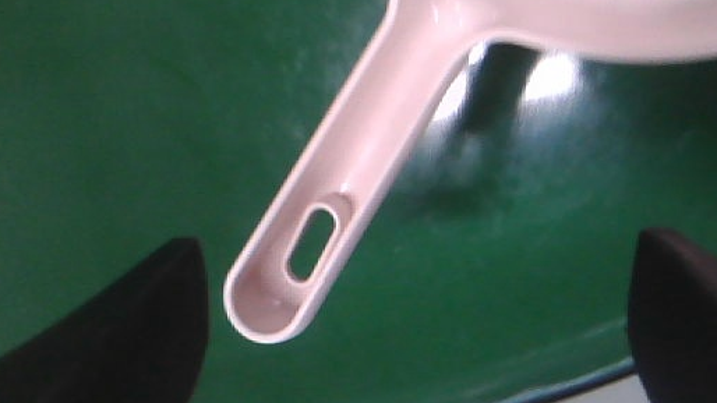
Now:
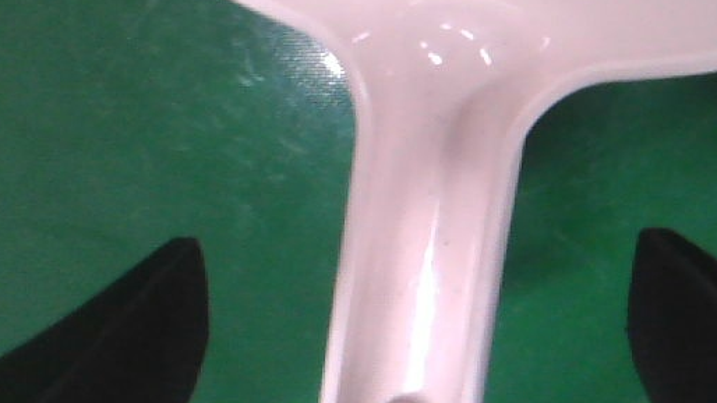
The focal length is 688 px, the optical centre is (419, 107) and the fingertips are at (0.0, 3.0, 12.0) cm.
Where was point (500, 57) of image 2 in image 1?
[466, 23]
